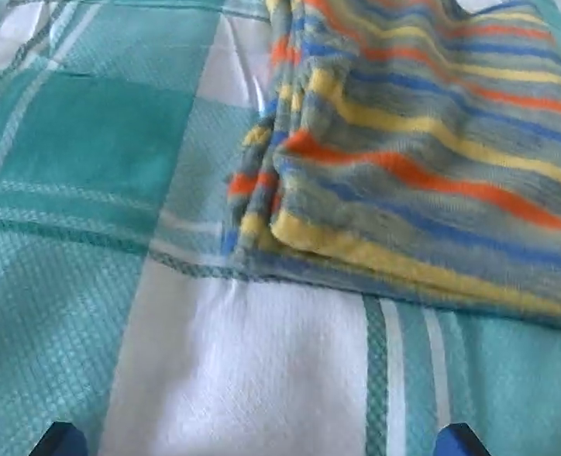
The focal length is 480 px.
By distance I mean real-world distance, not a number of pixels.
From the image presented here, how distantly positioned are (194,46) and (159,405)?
181 millimetres

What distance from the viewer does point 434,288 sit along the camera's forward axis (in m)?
0.158

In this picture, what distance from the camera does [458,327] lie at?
0.519 feet

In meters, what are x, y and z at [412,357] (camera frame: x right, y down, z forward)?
(0.043, 0.041, 0.146)

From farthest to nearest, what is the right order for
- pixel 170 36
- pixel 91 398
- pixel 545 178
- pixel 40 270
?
pixel 170 36 > pixel 545 178 > pixel 40 270 > pixel 91 398

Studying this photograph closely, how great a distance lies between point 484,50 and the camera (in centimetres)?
25.7

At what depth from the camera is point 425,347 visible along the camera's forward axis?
150mm

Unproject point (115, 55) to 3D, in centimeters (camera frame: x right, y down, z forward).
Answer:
(-8.0, -8.8, 21.8)

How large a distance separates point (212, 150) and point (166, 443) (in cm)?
11.5

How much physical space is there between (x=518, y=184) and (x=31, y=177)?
0.197 m

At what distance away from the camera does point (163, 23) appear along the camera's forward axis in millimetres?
242

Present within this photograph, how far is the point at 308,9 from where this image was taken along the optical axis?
0.218m

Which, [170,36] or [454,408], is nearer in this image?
[454,408]

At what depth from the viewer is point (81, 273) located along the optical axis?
0.142m

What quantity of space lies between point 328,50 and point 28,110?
0.131 m

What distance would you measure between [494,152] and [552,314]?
76mm

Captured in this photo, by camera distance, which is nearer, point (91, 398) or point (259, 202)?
point (91, 398)

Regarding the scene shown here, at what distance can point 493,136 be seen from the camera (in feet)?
0.660

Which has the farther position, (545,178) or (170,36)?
(170,36)

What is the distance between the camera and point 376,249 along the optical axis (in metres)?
0.151

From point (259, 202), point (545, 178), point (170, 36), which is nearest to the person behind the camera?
point (259, 202)

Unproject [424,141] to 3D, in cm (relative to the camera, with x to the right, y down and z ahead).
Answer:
(5.9, -3.6, 18.9)

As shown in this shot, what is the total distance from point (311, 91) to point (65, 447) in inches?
5.84
